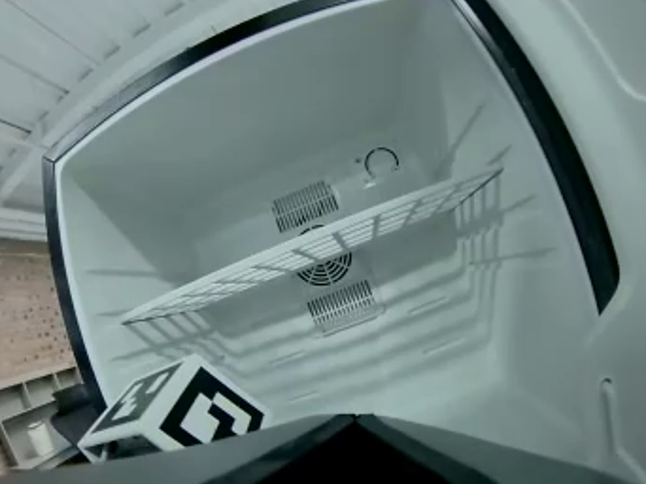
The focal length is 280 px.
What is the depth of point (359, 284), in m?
0.381
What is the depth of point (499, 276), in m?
0.284
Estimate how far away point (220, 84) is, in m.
0.200
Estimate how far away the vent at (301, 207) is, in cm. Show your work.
True span ~ 9.0 cm
Edge pixels: (274, 218), (333, 194)
Span in the image = sqrt((333 - 274)**2 + (218 - 194)**2) = 64 px
Depth = focal length * true span / span in the image = 280 * 9.0 / 64 = 39.4 cm
